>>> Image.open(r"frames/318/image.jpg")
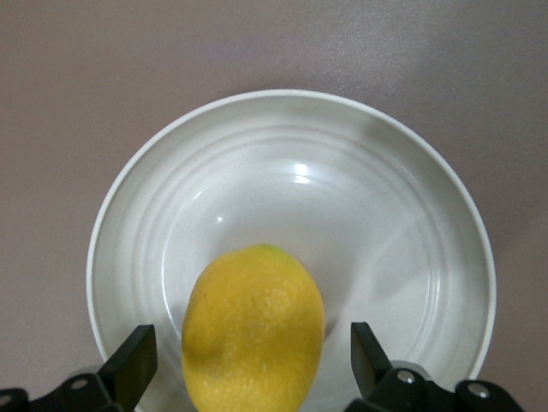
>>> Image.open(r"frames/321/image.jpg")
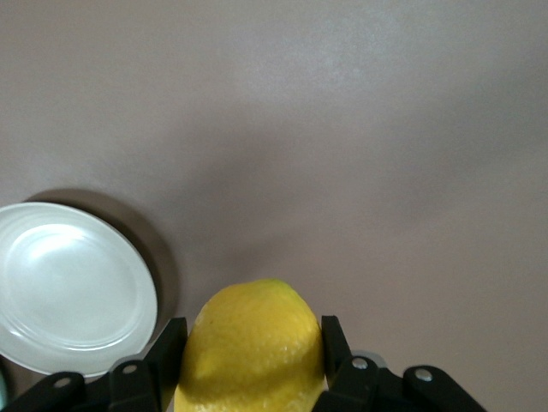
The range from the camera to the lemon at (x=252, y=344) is 12.3 cm.
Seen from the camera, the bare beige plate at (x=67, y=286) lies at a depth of 34.0 cm.
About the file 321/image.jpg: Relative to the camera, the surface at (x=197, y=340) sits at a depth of 13.5 cm.
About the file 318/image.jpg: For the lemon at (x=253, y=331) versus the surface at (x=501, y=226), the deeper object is the surface at (x=501, y=226).
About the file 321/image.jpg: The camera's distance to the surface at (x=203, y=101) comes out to 29.2 cm.
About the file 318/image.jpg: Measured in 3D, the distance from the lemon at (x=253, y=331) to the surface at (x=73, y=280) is 13.5 cm.
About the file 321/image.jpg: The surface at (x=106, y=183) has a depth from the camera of 31.6 cm.
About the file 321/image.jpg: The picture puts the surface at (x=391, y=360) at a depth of 37.5 cm.
